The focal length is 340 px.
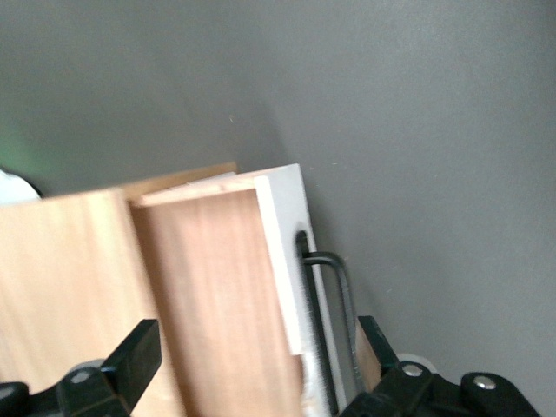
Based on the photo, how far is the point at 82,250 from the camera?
11.40 inches

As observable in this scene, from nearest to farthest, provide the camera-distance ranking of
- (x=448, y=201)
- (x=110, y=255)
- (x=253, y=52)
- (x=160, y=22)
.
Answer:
1. (x=110, y=255)
2. (x=448, y=201)
3. (x=253, y=52)
4. (x=160, y=22)

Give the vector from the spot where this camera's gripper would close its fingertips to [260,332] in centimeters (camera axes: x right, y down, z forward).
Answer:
(-1.1, 6.2, 18.3)

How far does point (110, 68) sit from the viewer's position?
49.1 cm

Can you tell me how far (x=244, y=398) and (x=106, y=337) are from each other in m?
0.165

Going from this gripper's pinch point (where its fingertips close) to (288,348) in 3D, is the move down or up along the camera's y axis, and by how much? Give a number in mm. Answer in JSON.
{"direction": "down", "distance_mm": 77}

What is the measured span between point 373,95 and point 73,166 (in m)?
0.495

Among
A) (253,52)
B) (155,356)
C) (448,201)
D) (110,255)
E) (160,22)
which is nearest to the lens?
(155,356)

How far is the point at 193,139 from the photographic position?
47.0 centimetres

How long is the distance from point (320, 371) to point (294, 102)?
0.297 m

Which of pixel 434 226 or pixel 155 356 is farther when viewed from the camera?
pixel 434 226

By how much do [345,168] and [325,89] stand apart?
0.316ft

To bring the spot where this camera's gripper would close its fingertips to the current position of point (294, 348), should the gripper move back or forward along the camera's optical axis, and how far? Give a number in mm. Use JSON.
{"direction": "forward", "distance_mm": 98}

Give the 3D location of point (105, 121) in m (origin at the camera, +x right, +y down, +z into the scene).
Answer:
(-0.271, -0.141, 0.518)

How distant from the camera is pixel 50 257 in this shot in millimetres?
306

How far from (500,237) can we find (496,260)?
0.026 meters

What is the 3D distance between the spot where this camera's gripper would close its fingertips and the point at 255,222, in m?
0.166

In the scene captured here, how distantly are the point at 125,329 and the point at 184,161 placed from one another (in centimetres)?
26.0

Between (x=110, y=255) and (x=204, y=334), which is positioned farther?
(x=204, y=334)

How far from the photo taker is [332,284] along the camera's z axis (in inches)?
17.54

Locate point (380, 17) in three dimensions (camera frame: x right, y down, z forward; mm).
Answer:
(106, -207, 356)

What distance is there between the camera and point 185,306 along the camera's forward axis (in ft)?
1.120

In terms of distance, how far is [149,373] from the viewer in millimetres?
139

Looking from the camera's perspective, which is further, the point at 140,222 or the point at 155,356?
the point at 140,222

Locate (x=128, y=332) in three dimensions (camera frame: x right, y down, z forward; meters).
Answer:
(-0.133, 0.105, 0.292)

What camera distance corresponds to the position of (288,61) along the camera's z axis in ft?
1.312

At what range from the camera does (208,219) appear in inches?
13.29
